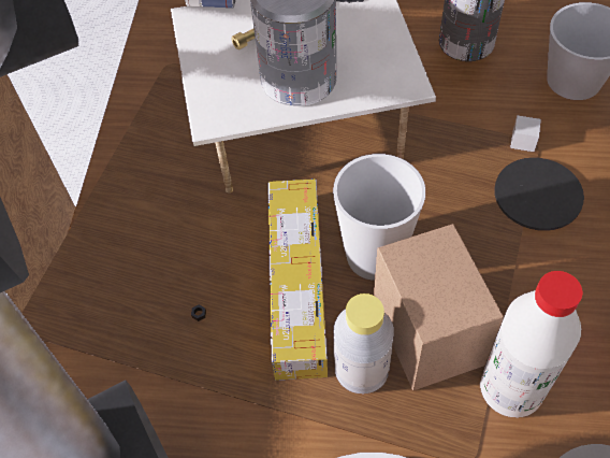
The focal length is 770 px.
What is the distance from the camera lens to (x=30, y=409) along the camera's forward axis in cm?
31.7

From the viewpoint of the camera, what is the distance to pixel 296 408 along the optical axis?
68.0cm

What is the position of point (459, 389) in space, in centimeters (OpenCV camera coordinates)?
(13.8, 14.3, 68.3)

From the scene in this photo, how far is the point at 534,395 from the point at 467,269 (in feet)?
0.377

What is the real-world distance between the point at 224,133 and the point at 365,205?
0.494 ft

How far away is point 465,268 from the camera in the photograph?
2.089ft

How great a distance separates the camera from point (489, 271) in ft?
2.452

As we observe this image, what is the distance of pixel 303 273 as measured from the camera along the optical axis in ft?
2.319

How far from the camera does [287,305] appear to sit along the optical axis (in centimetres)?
68.9

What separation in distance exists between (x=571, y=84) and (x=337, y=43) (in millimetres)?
271

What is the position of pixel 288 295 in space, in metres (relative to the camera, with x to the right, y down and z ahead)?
(-0.015, 0.060, 0.695)

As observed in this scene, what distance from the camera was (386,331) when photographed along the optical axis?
2.026 feet

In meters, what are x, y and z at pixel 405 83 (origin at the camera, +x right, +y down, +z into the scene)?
(0.097, -0.140, 0.740)

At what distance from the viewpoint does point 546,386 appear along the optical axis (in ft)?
2.008

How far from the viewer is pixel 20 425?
1.022 ft
